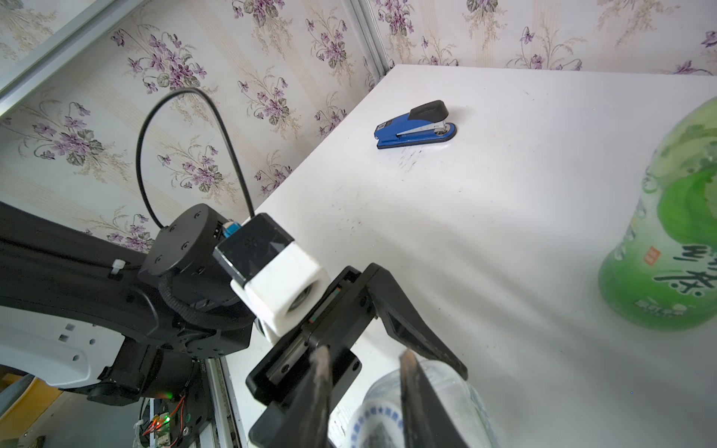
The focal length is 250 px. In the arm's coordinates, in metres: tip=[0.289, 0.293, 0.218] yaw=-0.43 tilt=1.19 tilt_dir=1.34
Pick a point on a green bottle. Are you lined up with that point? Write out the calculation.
Green bottle: pixel (658, 273)
Spot straight below the gripper: (459, 412)
Gap right in the picture ~ 0.160 m
Gap up in the picture ~ 0.062 m
Picture right, in the arm's axes = (cos(yaw), sin(yaw)) = (cos(-0.43), sin(-0.43)) = (0.909, -0.417)
Picture up, in the arm's axes = (-sin(yaw), cos(yaw)) = (0.417, 0.909)
Move = gap right * picture right + gap up * picture up = 0.160 * (0.909, -0.417) + 0.062 * (0.417, 0.909) = (0.171, -0.010) m
New position = tip + move = (0.289, 0.293) + (0.171, -0.010) = (0.460, 0.283) m
Length of the move = sqrt(0.171**2 + (-0.010)**2) = 0.171 m
Lined up (within 0.02 m)? 0.171 >= 0.02, so no
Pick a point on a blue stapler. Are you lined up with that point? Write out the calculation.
Blue stapler: pixel (422, 126)
Spot straight below the gripper: (459, 412)
Gap right in the picture ~ 0.032 m (as if seen from straight overhead; perspective puts the point's pixel left of the landing spot)
Gap up in the picture ~ 0.388 m
Picture right, in the arm's axes = (cos(yaw), sin(yaw)) = (cos(-0.43), sin(-0.43)) = (0.909, -0.417)
Picture up, in the arm's axes = (-sin(yaw), cos(yaw)) = (0.417, 0.909)
Move = gap right * picture right + gap up * picture up = 0.032 * (0.909, -0.417) + 0.388 * (0.417, 0.909) = (0.191, 0.339) m
New position = tip + move = (0.289, 0.293) + (0.191, 0.339) = (0.480, 0.632) m
Length of the move = sqrt(0.191**2 + 0.339**2) = 0.389 m
Lined up (within 0.02 m)? 0.389 >= 0.02, so no
